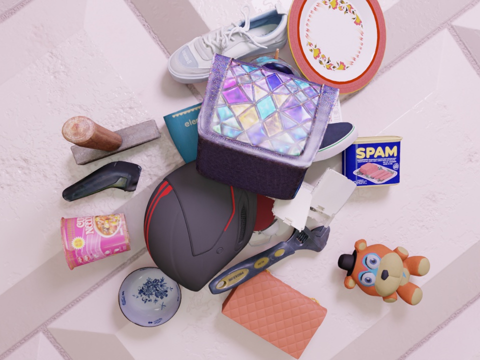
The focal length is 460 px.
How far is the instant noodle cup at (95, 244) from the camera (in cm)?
83.3
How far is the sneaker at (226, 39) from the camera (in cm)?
83.5
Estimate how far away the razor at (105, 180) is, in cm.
85.3
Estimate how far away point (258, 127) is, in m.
0.670
